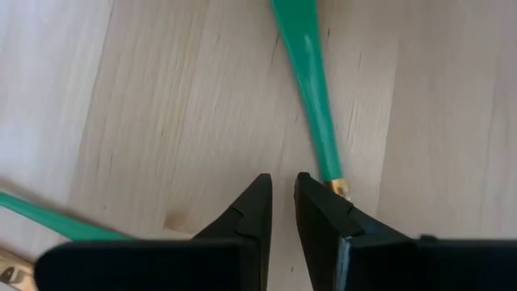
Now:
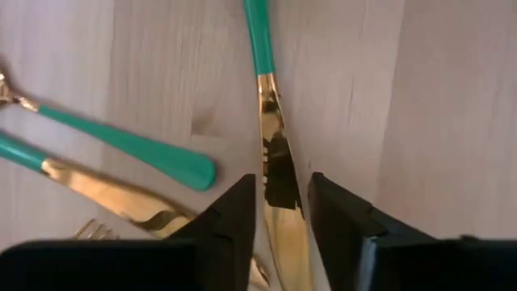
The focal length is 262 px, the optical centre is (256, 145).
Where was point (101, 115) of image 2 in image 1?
[62, 198]
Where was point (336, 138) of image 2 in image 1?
hidden
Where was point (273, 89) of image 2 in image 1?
hidden
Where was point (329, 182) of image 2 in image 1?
on the gripper
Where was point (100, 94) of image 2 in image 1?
[65, 176]
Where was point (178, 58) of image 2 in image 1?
[157, 145]
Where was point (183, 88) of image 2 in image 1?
[159, 177]
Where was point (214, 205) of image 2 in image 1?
on the gripper
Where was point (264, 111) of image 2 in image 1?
hidden
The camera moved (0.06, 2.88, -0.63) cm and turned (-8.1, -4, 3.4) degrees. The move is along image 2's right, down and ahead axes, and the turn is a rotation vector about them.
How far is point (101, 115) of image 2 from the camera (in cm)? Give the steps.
In image 1: (62, 198)
Lens distortion: small
With the camera's turn undone = (62, 198) rotated by (8.1, 4, -3.4) degrees = (95, 169)
Shift in y = 169 - 115 = 54 px
Pixels from centre = 169 - 145 = 24 px
Depth = (focal length × move down - pixels from centre × move ahead) / shift = (262 × 2.88 - 24 × (-0.63)) / 54 = (754.56 - (-15.12)) / 54 = 769.68 / 54 = 14.3 cm
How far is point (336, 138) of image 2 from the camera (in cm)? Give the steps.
In image 1: hidden, so can't triangulate
Depth by eye ≈ 12.8 cm
